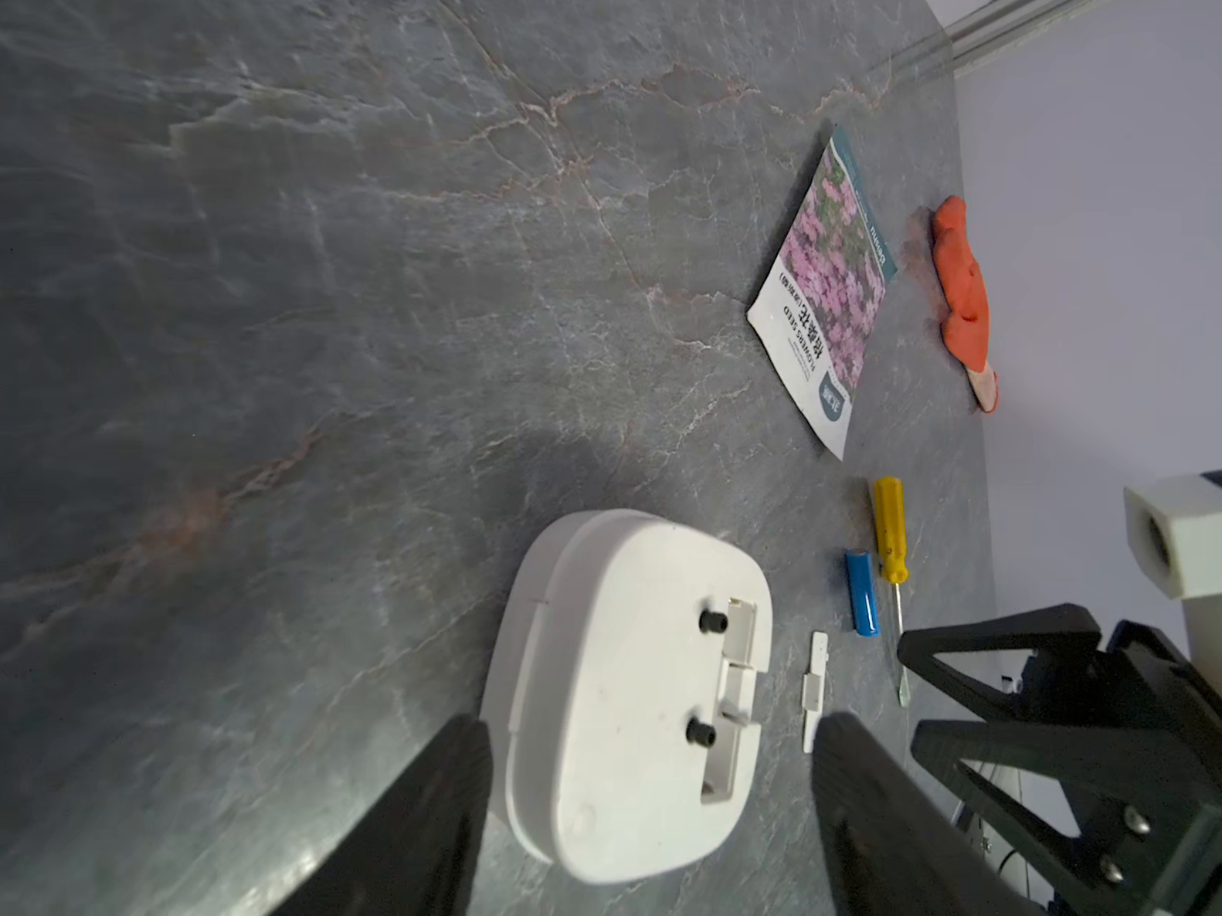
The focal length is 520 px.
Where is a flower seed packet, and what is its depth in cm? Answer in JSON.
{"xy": [809, 315], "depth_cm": 28.4}
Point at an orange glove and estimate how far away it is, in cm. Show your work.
Position in the image: (969, 325)
Endpoints: (951, 196), (974, 392)
Span in pixels = √((974 - 951)² + (392 - 196)²) = 197 px
Physical span ≈ 19.2 cm
Depth = focal length × physical span / span in pixels = 520 × 19.2 / 197 = 50.7 cm
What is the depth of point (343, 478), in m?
0.126
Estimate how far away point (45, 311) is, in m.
0.093
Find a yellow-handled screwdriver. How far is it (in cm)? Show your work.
Position in the image: (892, 537)
Endpoints: (886, 477), (908, 705)
Span in pixels = √((908 - 886)² + (705 - 477)²) = 229 px
Physical span ≈ 16.1 cm
Depth = focal length × physical span / span in pixels = 520 × 16.1 / 229 = 36.6 cm
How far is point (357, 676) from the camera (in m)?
0.126
